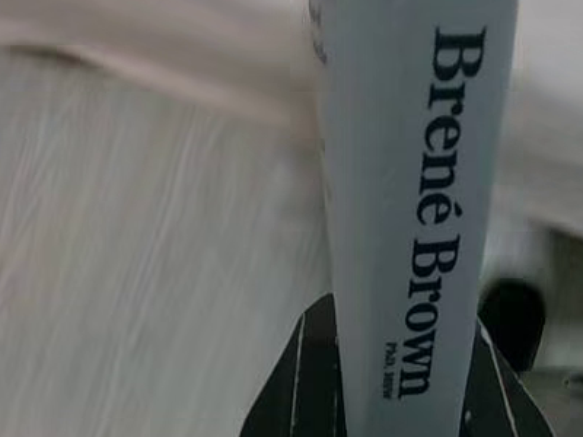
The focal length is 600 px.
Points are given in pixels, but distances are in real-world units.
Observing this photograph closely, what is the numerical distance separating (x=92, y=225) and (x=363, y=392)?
25.62 inches

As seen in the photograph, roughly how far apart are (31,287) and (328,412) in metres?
0.68

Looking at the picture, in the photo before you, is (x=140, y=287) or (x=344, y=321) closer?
(x=344, y=321)

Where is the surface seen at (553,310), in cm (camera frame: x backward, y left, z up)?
(-57.8, -26.1, -9.3)

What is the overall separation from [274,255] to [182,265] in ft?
0.33

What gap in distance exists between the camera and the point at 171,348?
2.159 ft

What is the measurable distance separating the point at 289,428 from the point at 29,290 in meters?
0.68

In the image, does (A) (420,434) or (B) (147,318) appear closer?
(A) (420,434)

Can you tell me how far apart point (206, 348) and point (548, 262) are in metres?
0.37

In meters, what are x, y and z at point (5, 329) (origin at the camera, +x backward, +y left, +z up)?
(-0.688, 0.316, -0.123)

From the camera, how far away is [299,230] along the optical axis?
2.079ft

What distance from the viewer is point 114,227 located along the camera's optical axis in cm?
67.0

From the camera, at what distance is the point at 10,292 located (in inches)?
27.05

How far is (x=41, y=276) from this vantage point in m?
0.68

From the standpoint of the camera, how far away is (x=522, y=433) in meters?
0.07

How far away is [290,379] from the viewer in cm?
7.3

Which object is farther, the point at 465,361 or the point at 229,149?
the point at 229,149

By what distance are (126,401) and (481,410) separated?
654 millimetres

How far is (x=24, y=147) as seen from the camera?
0.68 m

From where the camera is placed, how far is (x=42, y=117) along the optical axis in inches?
26.76

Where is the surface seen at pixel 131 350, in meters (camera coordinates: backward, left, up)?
(-0.666, 0.172, -0.143)
